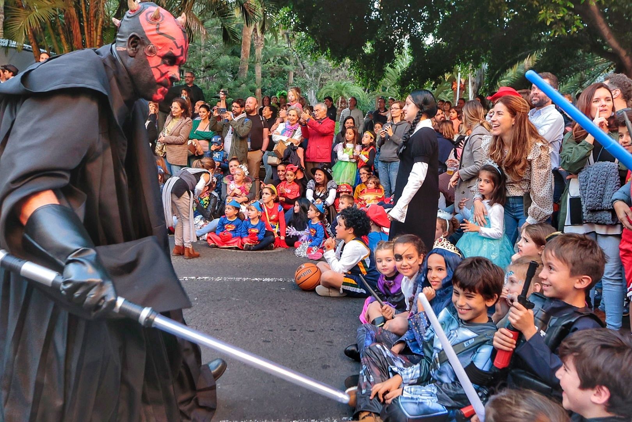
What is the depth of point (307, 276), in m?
6.125
